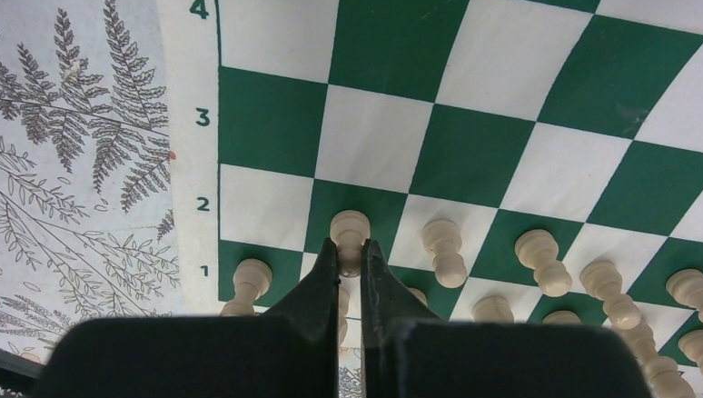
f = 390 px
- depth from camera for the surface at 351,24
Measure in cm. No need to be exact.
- 12 cm
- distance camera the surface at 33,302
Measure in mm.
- 197 mm
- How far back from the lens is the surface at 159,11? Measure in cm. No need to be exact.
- 12 cm
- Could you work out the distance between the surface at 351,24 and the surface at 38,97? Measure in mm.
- 116 mm
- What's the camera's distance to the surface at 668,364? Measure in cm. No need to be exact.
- 16 cm
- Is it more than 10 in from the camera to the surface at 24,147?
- No
